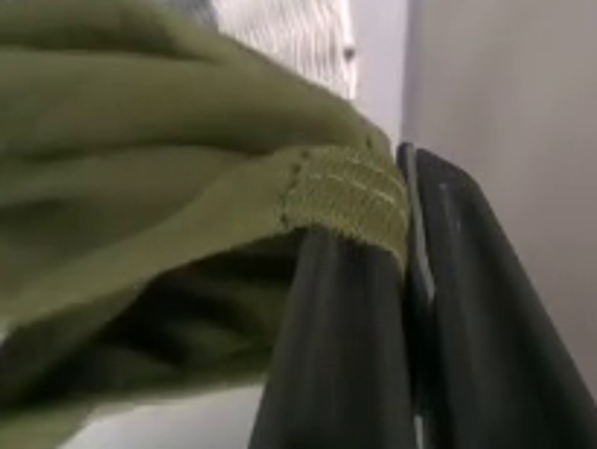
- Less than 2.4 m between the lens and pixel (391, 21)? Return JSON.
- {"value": true}
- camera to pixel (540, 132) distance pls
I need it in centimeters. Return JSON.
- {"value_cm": 112.3}
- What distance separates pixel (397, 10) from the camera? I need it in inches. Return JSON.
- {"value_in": 51.5}
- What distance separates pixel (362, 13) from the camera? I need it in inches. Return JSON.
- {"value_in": 50.0}
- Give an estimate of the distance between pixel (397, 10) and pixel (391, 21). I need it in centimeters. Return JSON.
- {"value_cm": 2.2}
